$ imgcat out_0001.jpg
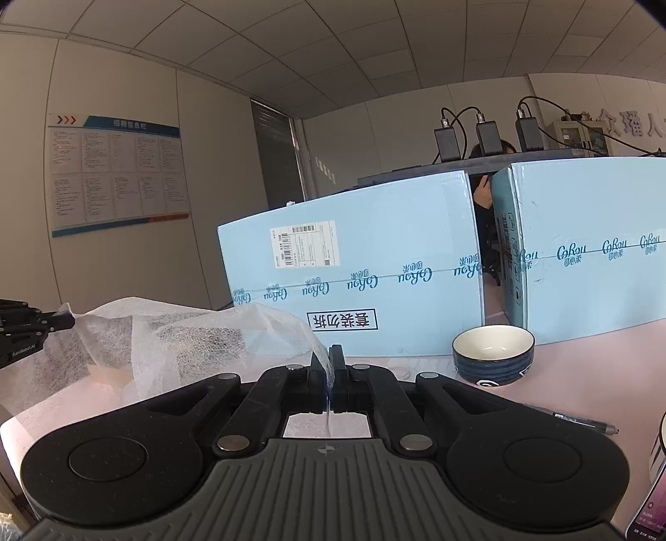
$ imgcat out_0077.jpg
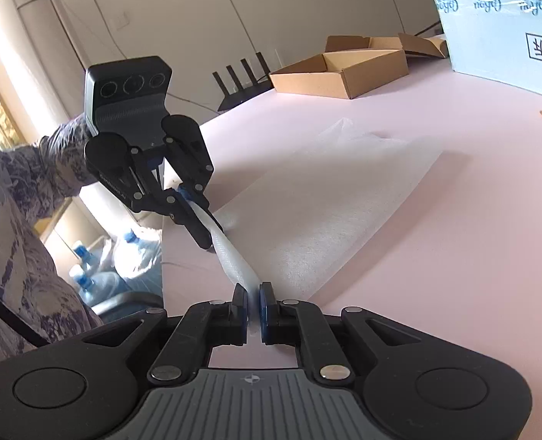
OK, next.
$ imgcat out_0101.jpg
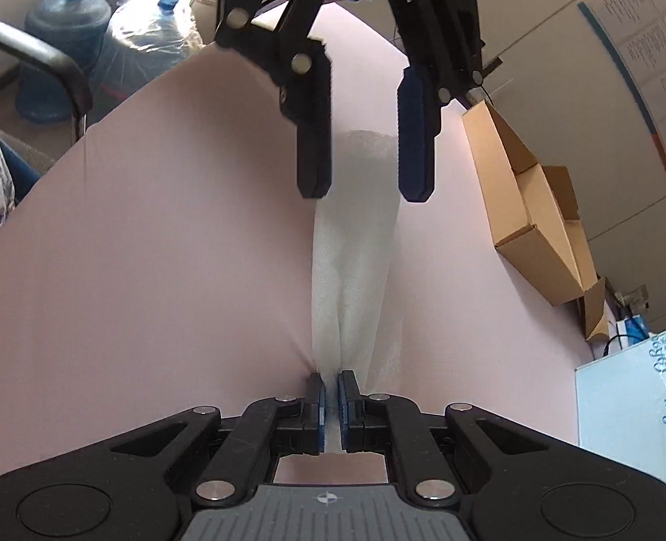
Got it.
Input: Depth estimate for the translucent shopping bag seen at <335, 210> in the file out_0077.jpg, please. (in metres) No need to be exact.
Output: 0.2m
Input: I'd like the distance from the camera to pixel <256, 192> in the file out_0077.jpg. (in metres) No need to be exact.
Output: 0.3m
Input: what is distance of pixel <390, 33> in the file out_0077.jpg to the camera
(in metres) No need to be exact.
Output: 1.6m
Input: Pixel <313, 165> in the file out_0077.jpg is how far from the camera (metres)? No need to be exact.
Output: 0.3m
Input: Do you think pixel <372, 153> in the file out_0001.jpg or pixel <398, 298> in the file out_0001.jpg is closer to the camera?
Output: pixel <398, 298> in the file out_0001.jpg
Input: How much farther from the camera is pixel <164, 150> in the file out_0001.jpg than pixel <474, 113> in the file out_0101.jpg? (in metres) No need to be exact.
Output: 1.5m
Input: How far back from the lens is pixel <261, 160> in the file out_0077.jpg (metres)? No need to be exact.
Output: 0.3m
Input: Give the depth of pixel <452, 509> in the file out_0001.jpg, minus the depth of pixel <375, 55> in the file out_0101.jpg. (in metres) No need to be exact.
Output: -0.4m
